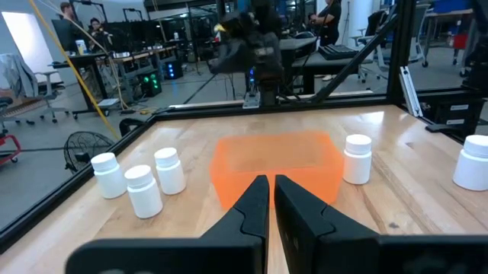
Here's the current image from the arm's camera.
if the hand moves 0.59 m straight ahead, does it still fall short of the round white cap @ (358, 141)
Nope

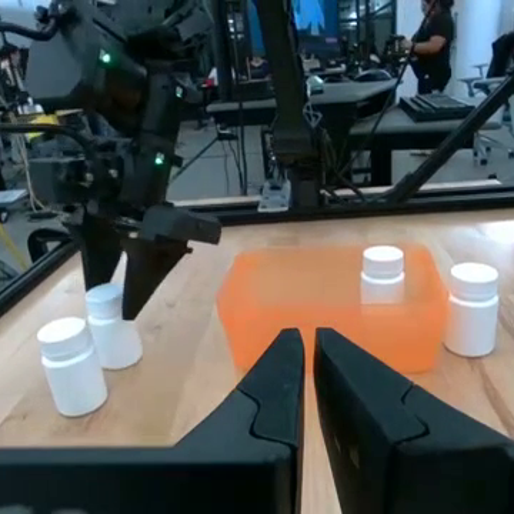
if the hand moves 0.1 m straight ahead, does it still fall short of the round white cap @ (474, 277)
Yep

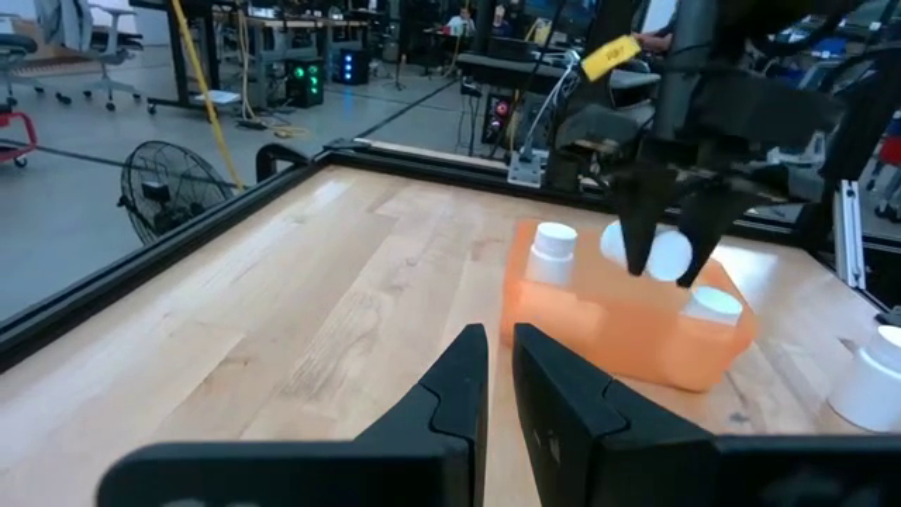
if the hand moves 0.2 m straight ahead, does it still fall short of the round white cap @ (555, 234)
Yep

